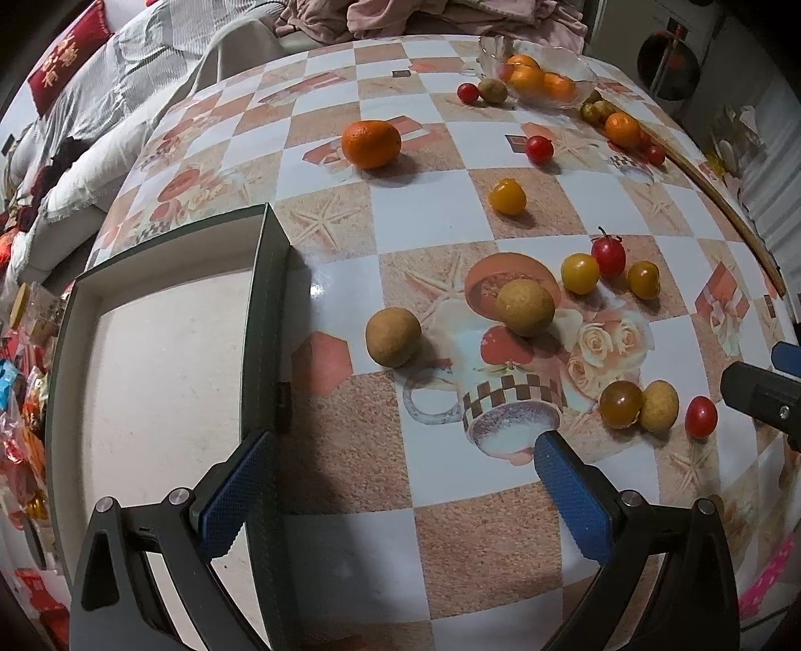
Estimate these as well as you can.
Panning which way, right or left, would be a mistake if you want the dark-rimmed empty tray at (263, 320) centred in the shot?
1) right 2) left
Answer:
1
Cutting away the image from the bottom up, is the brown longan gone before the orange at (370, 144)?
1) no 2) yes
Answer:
2
